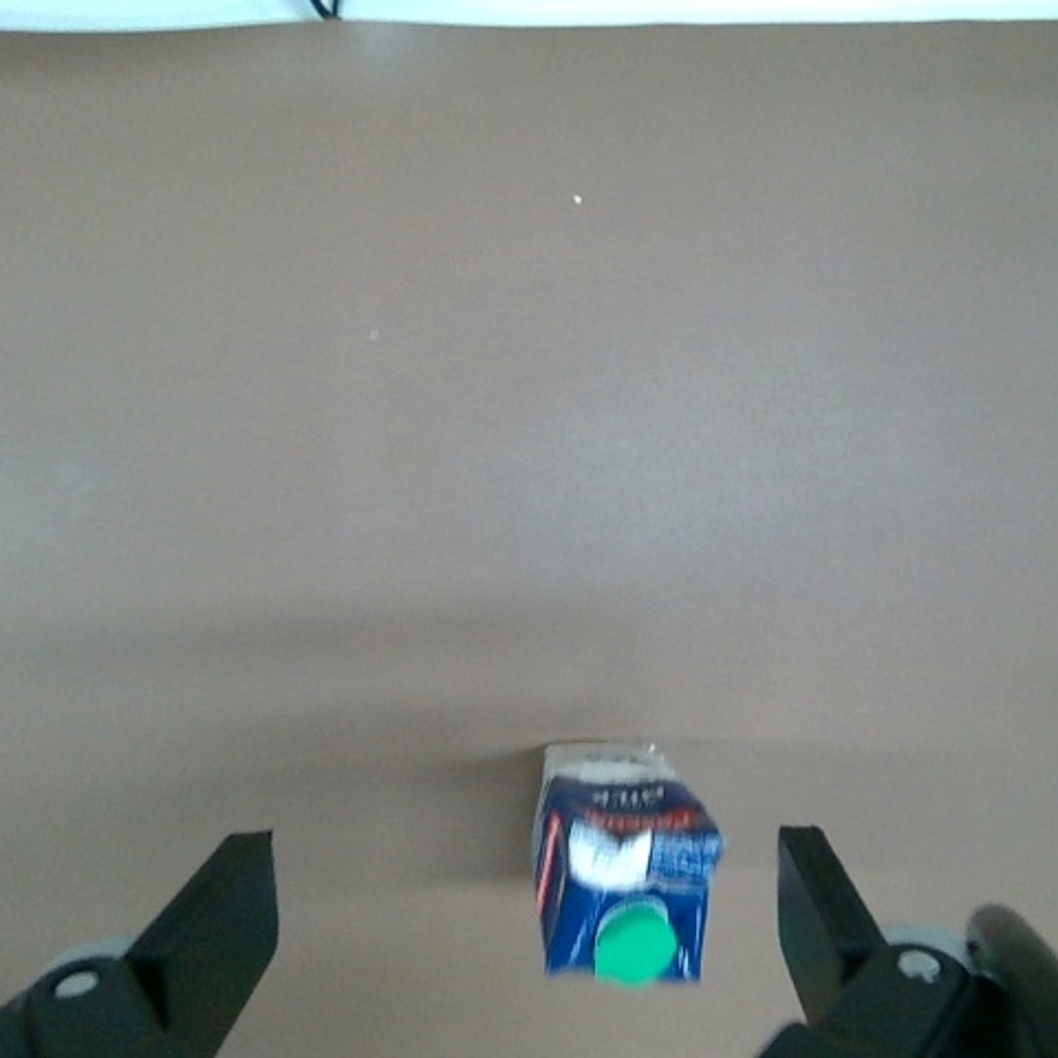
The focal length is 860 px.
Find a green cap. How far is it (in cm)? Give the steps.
Position in the image: (633, 953)
Opposite edges: (635, 902), (635, 986)
Size in the image = 986 - 902 = 84 px
Real size ≈ 3.5 cm
Depth = focal length * real size / size in the image = 860 * 3.5 / 84 = 35.8 cm
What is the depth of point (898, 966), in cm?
10.5
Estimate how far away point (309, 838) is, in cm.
53.5
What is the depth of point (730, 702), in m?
0.54
